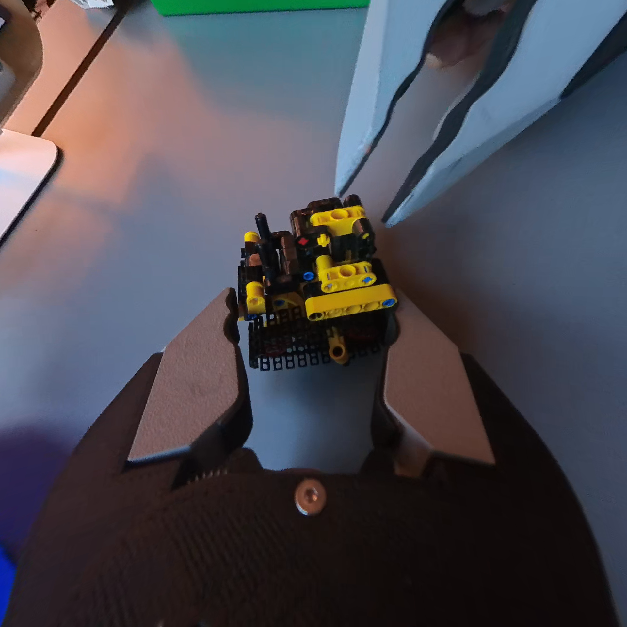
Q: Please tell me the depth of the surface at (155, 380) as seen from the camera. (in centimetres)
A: 7.9 centimeters
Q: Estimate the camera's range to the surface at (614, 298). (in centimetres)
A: 12.7 centimeters
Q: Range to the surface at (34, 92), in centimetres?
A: 32.0 centimeters
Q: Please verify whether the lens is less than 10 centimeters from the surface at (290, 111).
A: no
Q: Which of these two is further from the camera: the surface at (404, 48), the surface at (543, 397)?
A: the surface at (543, 397)
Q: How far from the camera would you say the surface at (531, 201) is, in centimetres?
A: 14.9 centimeters
